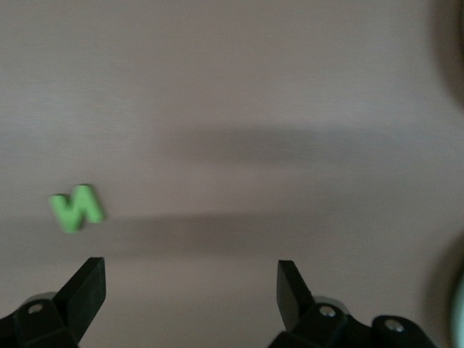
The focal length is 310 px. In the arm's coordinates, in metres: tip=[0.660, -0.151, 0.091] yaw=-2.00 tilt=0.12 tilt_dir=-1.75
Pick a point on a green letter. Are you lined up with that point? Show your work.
Green letter: at (78, 207)
Going straight down, the gripper lands at: (184, 227)
Error right in the image ~ -0.082 m
Error up in the image ~ 0.023 m
Image right, in the arm's axes = (cos(yaw), sin(yaw)) = (cos(-2.00), sin(-2.00)) = (-0.416, -0.909)
Image up, in the arm's axes = (-sin(yaw), cos(yaw)) = (0.909, -0.416)
Move = error right * image right + error up * image up = -0.082 * (-0.416, -0.909) + 0.023 * (0.909, -0.416) = (0.055, 0.065) m
New position = tip + move = (0.660, -0.151) + (0.055, 0.065) = (0.715, -0.086) m
Length of the move = sqrt(0.055**2 + 0.065**2) = 0.085 m
Lined up (within 0.02 m)? 0.085 >= 0.02, so no
